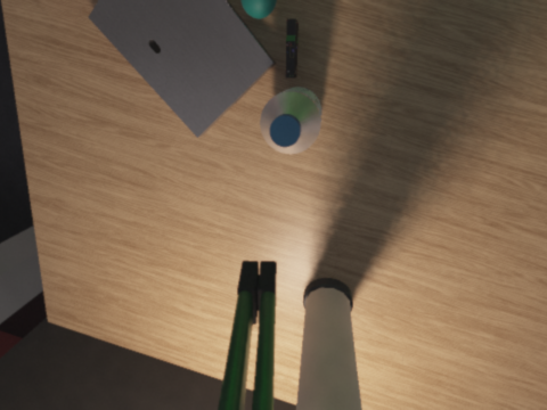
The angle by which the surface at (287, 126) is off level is 0°.
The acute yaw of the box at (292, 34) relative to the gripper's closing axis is 90°.
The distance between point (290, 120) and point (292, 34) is 5 inches.
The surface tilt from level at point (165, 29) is 0°.
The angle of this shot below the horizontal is 63°.
